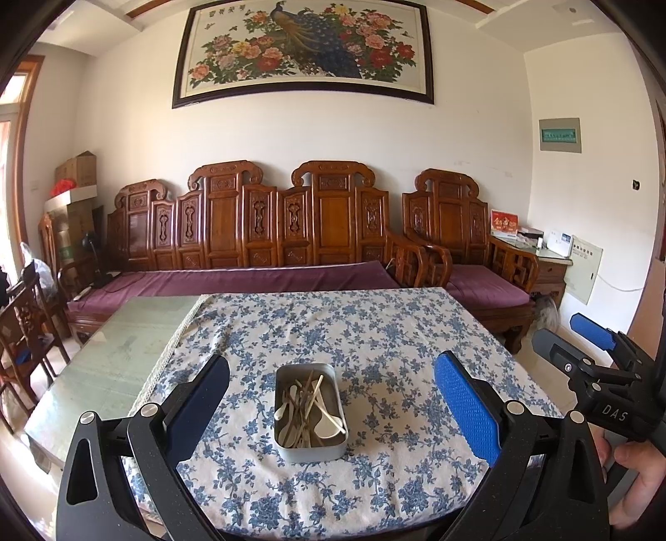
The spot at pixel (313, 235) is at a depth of 5.1 feet.
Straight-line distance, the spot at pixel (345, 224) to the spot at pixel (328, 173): 1.1 feet.
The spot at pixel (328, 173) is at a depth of 4.9 feet.
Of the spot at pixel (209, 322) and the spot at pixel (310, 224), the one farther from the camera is the spot at pixel (310, 224).
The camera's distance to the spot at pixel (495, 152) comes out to 5.0 feet.
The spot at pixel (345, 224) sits 5.1 feet from the camera.
